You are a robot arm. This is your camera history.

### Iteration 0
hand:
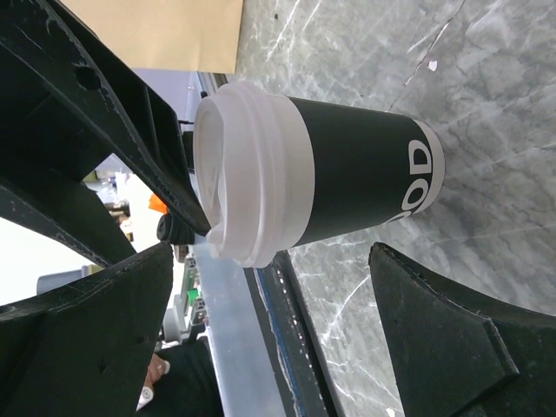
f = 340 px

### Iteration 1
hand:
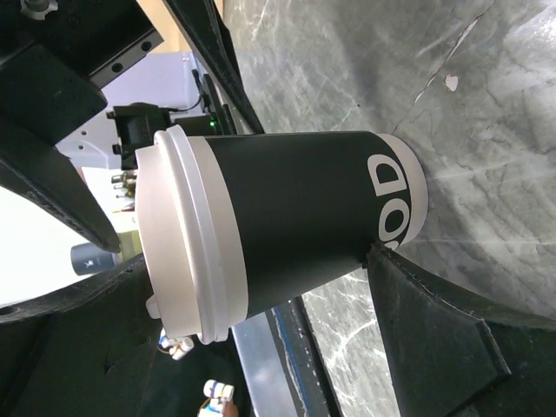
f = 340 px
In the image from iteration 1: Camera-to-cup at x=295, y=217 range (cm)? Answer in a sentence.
From where the picture was taken, the cup at x=295, y=217 is about 12 cm away.
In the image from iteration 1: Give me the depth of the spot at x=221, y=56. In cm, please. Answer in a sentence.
The spot at x=221, y=56 is at a depth of 15 cm.
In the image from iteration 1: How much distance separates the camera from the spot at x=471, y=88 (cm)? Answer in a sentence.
Relative to the camera, the spot at x=471, y=88 sits at a depth of 13 cm.
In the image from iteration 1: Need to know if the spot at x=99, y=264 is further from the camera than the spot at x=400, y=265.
Yes
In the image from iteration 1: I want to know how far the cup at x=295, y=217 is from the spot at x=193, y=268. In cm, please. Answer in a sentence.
distance from the cup at x=295, y=217 to the spot at x=193, y=268 is roughly 4 cm
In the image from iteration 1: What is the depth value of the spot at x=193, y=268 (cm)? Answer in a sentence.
The camera is separated from the spot at x=193, y=268 by 10 cm.
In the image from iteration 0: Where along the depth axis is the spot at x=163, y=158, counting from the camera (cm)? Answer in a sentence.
The camera depth at the spot at x=163, y=158 is 17 cm.
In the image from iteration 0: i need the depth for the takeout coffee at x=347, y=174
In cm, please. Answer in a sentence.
Along the camera's viewing axis, the takeout coffee at x=347, y=174 is 15 cm out.
